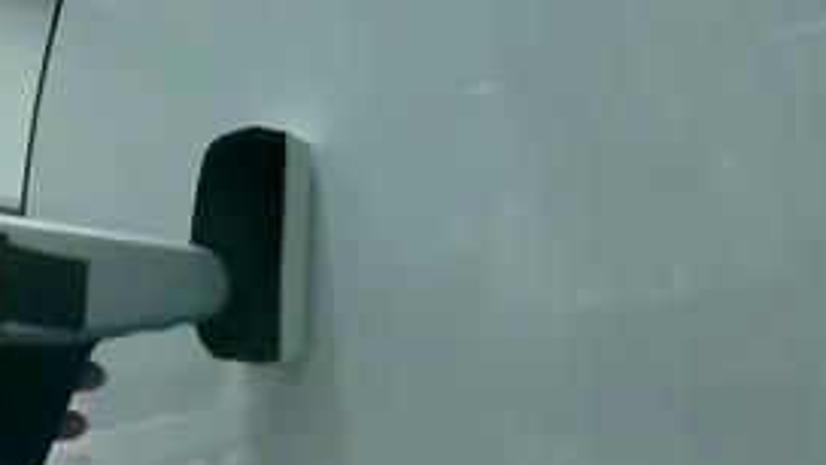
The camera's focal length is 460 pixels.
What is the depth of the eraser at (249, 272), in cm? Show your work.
Actual span ≈ 10.7 cm
Edge pixels: (246, 363), (256, 129)
Apparent span = √((256 - 246)² + (363 - 129)²) = 234 px
Distance from the camera = focal length · actual span / apparent span = 460 · 10.7 / 234 = 21.0 cm
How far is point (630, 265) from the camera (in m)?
0.136
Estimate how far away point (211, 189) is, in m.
0.209
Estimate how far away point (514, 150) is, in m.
0.161
